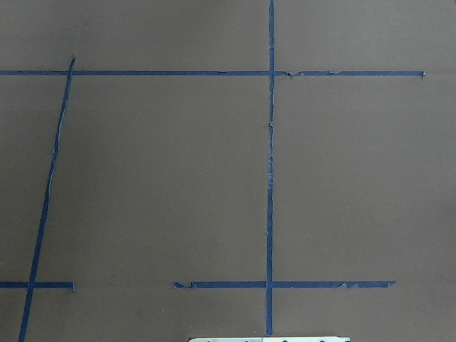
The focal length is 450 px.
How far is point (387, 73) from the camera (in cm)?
90.0
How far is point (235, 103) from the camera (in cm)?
86.7
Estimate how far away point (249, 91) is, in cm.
88.6
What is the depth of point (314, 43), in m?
0.925
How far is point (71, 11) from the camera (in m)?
0.940
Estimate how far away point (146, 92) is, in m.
0.883
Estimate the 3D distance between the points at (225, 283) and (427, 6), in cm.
69.2
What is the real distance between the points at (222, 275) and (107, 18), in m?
0.576
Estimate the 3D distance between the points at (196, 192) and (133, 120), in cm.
19.0
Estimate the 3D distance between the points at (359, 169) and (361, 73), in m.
0.199
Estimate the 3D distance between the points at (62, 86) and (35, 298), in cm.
39.4
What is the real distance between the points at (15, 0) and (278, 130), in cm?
63.2
